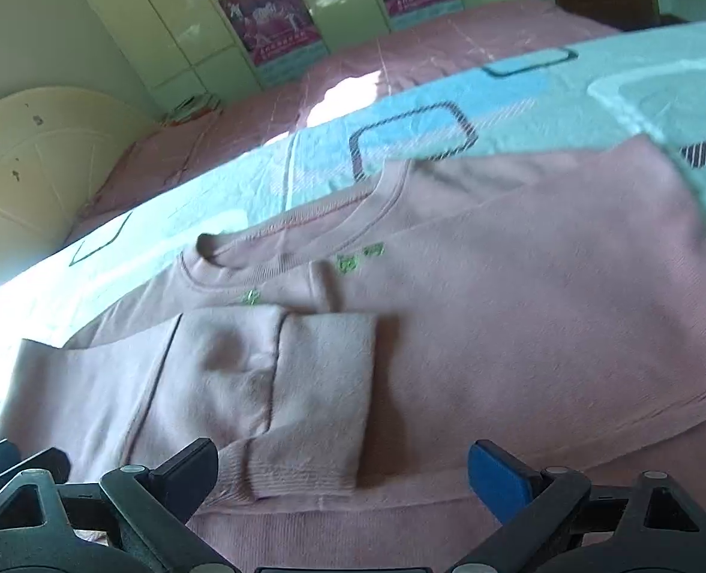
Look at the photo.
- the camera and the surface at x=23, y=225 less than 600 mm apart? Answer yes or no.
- no
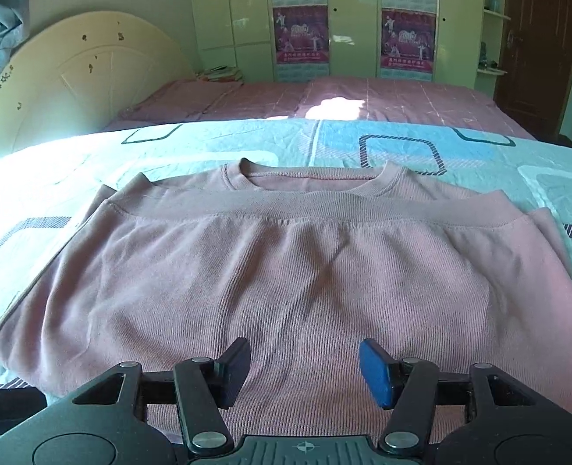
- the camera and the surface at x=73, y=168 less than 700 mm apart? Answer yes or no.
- yes
